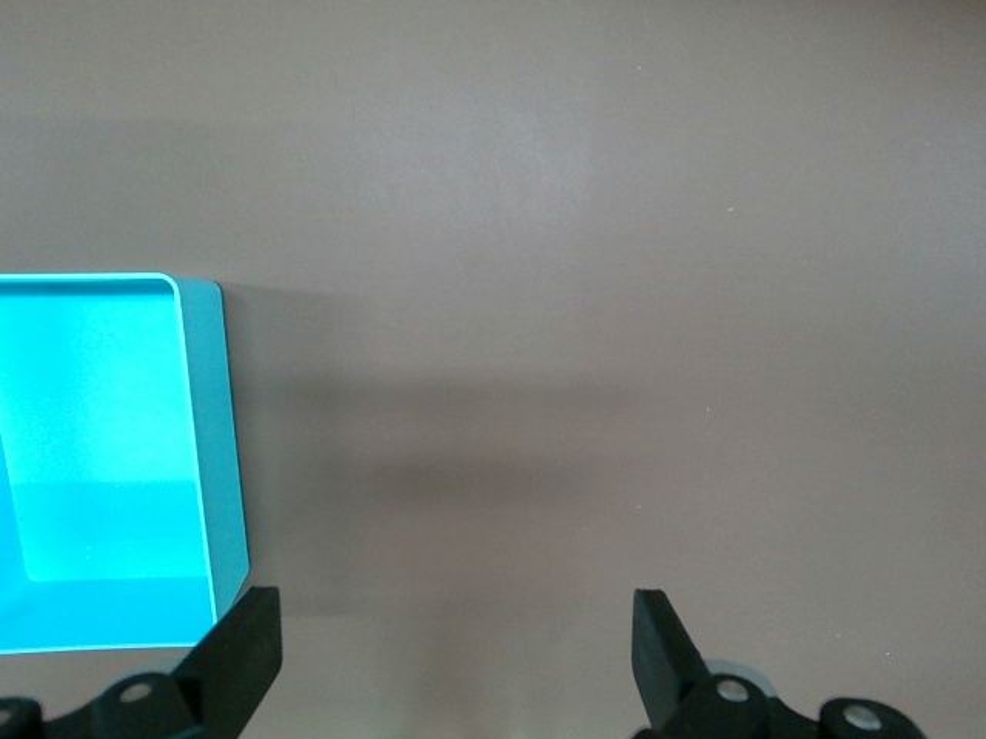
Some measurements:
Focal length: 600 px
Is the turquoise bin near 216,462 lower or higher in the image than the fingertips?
Higher.

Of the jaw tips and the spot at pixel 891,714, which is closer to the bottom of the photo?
The spot at pixel 891,714.

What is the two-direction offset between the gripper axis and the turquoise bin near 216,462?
Left 24 cm; down 5 cm.

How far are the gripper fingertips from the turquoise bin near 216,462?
44 cm.

